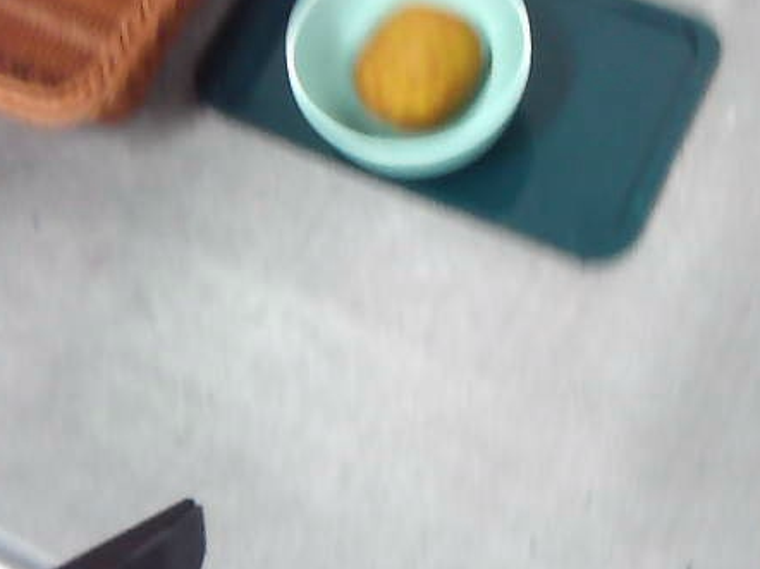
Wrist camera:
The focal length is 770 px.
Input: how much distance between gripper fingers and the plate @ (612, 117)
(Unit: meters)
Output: Around 0.347 meters, I'd say.
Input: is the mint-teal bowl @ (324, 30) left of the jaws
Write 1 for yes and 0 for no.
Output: 1
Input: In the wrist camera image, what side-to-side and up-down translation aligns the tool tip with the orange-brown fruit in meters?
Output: Adjust 0.034 meters left and 0.057 meters up.
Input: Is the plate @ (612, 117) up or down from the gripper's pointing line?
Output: You'd move up.
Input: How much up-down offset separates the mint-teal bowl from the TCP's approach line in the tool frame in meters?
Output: Target offset 0.074 meters up.
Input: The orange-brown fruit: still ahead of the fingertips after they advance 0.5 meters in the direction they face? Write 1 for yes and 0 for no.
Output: 0
